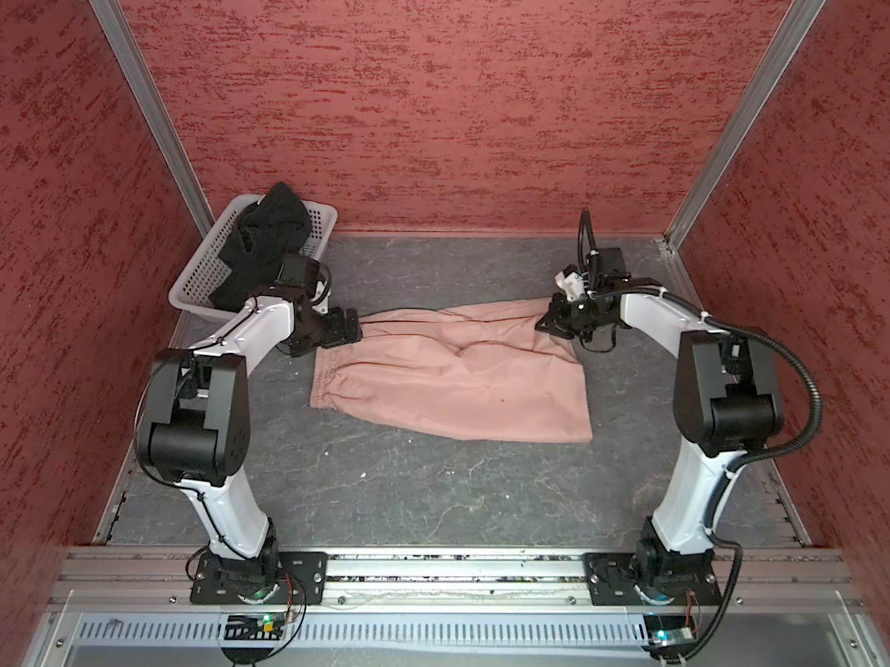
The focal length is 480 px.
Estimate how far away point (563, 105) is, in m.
0.986
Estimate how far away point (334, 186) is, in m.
1.154
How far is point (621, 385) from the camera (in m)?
0.978
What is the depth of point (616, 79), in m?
0.944
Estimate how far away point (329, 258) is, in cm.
118.2
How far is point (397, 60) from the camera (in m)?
0.909
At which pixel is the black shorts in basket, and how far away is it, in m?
(276, 225), 1.124 m
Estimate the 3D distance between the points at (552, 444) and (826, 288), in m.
0.529
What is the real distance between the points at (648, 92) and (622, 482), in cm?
75.1
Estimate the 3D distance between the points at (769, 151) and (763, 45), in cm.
19.5
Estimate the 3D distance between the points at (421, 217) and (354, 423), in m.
0.553
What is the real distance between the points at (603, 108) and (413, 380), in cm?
67.2
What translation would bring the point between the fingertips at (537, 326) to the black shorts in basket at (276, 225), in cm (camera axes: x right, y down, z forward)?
-57.4, -22.1, 13.1
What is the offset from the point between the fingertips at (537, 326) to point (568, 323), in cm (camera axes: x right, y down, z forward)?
3.4, -1.4, -10.0
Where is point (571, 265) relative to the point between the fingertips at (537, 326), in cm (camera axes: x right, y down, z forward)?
6.1, -12.4, -3.4
